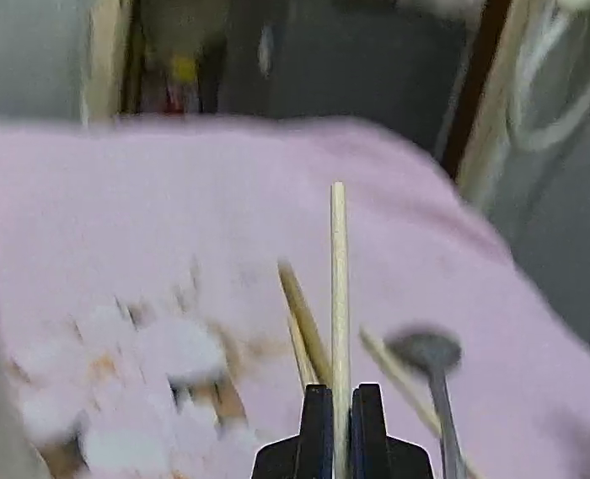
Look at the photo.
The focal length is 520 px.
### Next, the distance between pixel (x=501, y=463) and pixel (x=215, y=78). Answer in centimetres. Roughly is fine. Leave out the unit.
162

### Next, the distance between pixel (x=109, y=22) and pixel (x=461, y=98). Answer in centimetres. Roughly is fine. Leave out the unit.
70

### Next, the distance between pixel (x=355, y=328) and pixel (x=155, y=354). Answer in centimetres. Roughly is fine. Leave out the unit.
11

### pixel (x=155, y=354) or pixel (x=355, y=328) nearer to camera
pixel (x=155, y=354)

